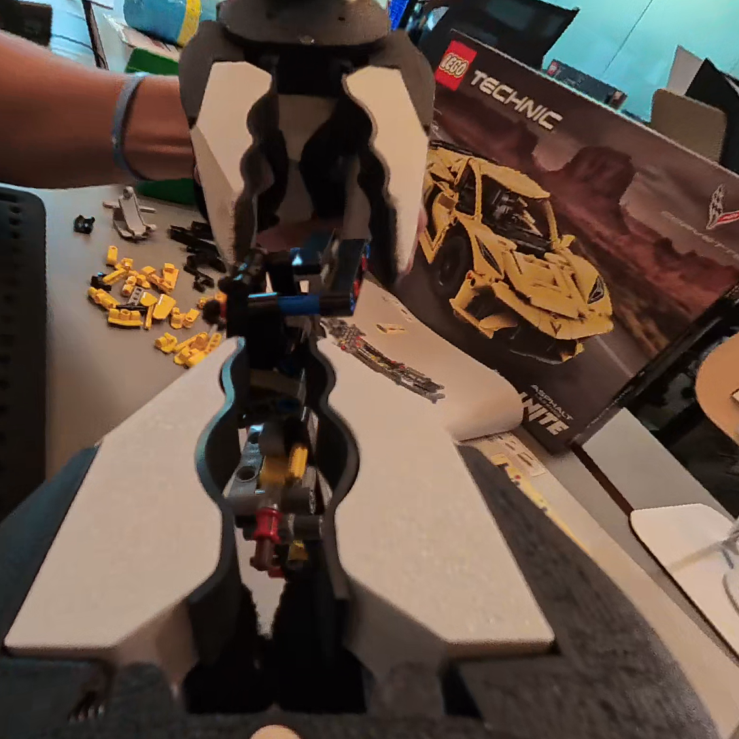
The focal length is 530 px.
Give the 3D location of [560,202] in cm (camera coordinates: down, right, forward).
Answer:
(-15.4, 16.8, 53.8)

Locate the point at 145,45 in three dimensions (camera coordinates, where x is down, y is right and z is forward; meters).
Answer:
(-0.678, -0.481, 1.077)

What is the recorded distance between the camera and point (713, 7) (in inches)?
164.29

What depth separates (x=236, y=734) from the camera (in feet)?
0.157

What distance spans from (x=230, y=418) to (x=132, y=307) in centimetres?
36.2

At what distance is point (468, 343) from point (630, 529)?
23.5cm

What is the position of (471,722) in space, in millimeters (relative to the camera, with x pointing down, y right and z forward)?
(35, 10, 53)

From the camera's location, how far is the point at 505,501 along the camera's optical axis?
0.087 metres

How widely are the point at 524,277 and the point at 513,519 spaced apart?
508mm

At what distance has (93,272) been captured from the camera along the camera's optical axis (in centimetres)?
43.3

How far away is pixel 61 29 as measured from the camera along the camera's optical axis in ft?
3.017

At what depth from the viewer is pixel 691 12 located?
4278mm

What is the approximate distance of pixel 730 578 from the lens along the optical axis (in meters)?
0.518

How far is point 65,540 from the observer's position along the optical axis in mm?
69

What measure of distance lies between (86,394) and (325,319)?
0.890 feet

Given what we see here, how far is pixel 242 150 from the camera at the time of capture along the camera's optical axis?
0.181 meters

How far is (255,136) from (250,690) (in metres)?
0.251
